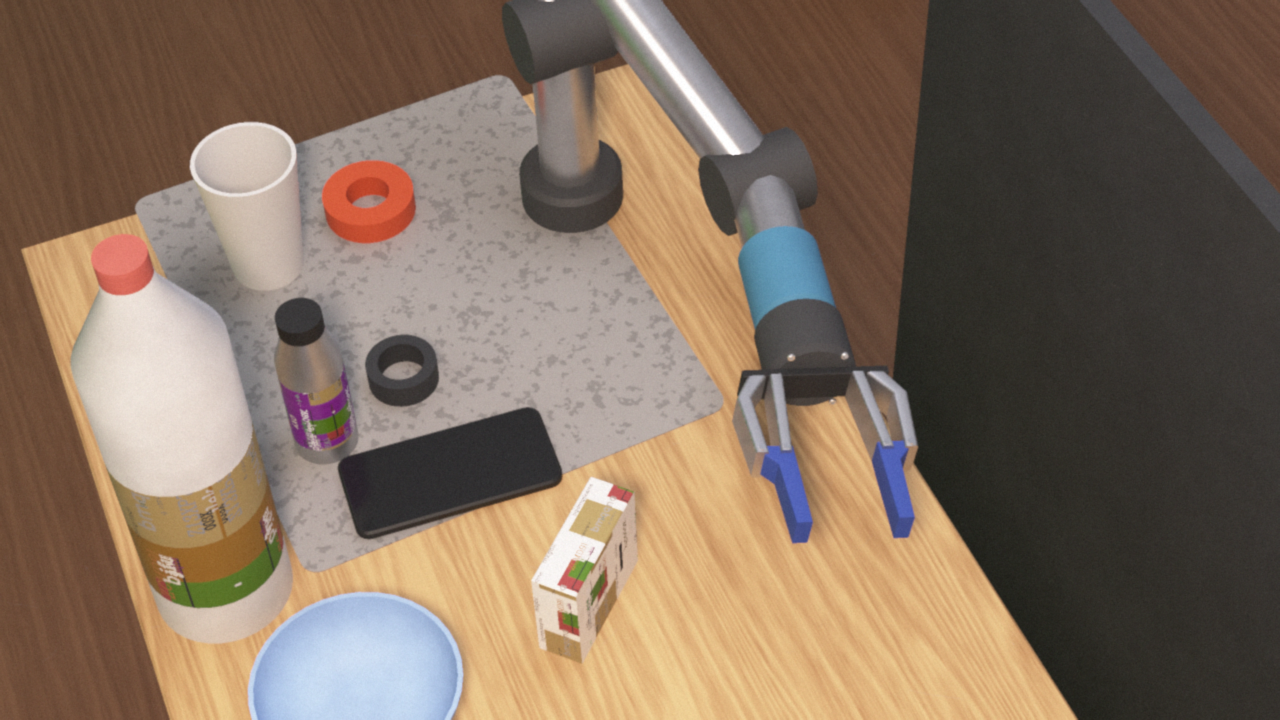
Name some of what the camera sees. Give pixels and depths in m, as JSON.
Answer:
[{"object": "cup", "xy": [260, 215], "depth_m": 1.455}, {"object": "bottle", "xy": [314, 384], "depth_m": 1.357}]

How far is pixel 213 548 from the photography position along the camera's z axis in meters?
1.258

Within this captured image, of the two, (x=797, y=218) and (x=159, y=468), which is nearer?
(x=159, y=468)

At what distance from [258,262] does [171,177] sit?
127.9 centimetres

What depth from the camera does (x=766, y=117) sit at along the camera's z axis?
2759mm

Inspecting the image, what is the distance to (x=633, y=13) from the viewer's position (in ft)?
4.652

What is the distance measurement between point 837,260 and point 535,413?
1.212 m

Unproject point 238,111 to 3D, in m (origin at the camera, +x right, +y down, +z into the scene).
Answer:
(-0.530, -0.328, 2.796)

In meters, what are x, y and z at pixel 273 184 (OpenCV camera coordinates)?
(-0.249, -0.119, 1.441)

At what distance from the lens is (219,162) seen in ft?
4.886

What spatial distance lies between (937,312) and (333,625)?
843 millimetres

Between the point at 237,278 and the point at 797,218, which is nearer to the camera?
the point at 797,218

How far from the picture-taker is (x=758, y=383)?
1.296 meters

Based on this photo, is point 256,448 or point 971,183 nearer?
point 256,448

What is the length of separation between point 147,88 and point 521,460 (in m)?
1.596

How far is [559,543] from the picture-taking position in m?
1.281

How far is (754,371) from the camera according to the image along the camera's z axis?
130.3cm

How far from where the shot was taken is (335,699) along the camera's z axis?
1299 mm
